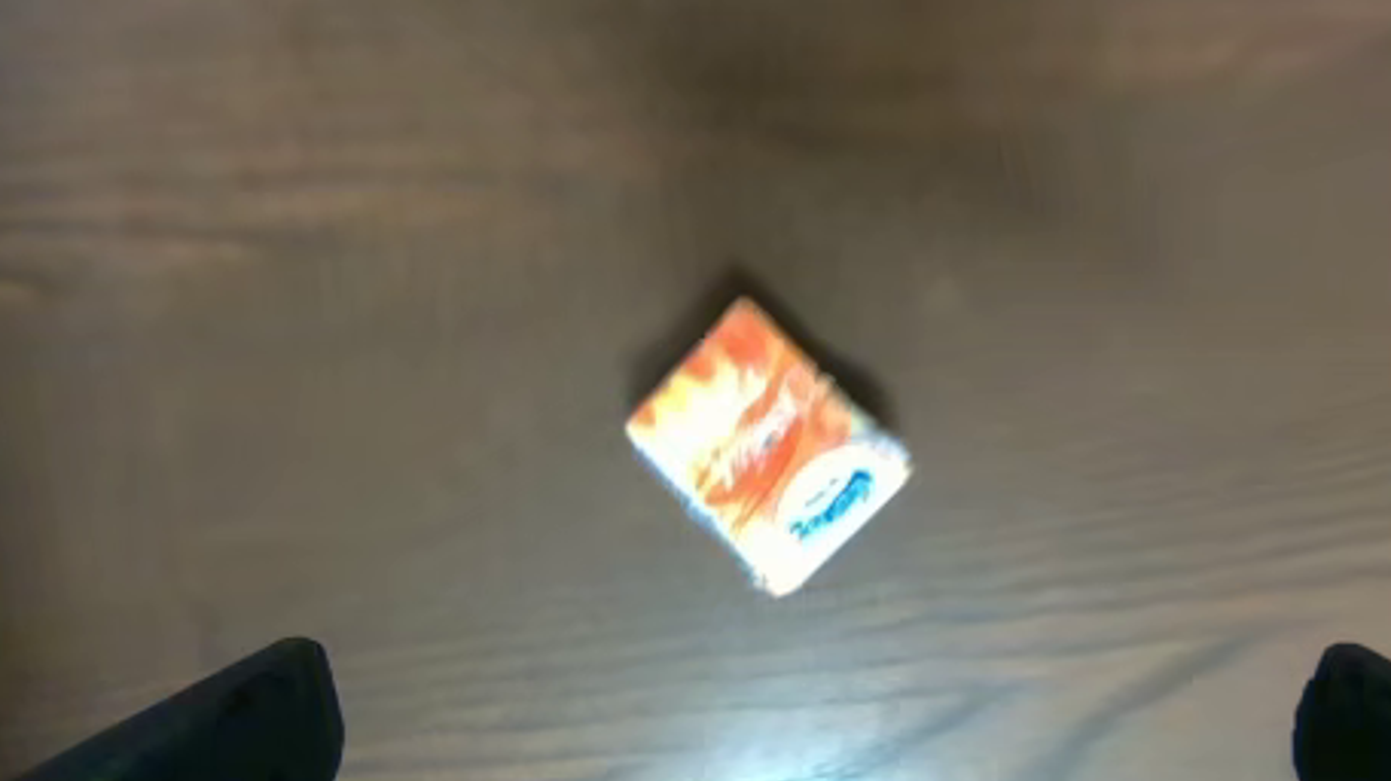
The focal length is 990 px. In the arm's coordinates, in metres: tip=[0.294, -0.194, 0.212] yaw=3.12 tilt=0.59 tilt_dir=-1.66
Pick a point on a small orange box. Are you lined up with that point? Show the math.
Small orange box: pixel (767, 446)
Going straight down, the gripper lands at: (774, 558)
Error right in the picture ≈ -0.003 m
Error up in the picture ≈ 0.032 m
Picture right, in the arm's axes = (cos(yaw), sin(yaw)) = (cos(3.12), sin(3.12)) = (-1.000, 0.022)
Picture up, in the arm's axes = (-sin(yaw), cos(yaw)) = (-0.022, -1.000)
Move = error right × picture right + error up × picture up = -0.003 × (-1.000, 0.022) + 0.032 × (-0.022, -1.000) = (0.002, -0.032) m
Target = tip + move = (0.294, -0.194) + (0.002, -0.032) = (0.296, -0.226) m
Length of the move = √(0.002² + (-0.032)²) = 0.032 m
Lined up (within 0.02 m)? 0.032 ≥ 0.02, so no
